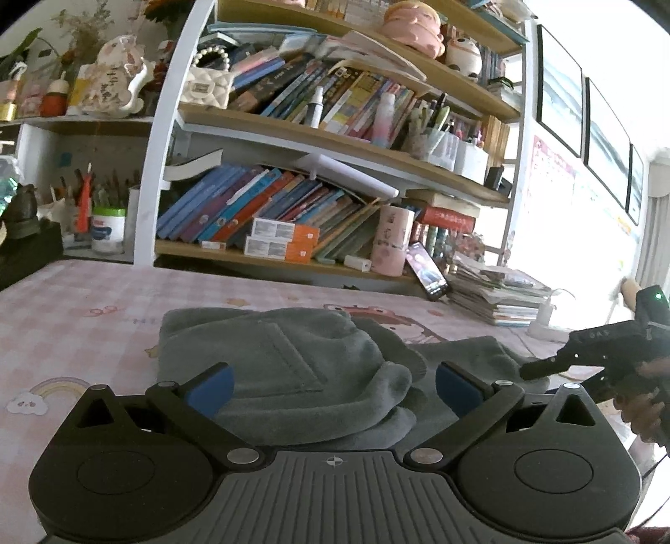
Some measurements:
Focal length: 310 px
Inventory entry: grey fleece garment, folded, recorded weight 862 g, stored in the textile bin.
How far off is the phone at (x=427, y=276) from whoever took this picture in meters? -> approximately 0.771 m
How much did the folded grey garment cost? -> The photo can't tell us its price.
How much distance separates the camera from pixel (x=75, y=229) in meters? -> approximately 0.555 m
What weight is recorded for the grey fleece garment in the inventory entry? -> 862 g
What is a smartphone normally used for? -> Calling, messaging and using apps
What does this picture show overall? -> A black robotic gripper faces a folded grey garment on a pink checked table covering, with crowded shelves of books behind it and another black device held at the right.
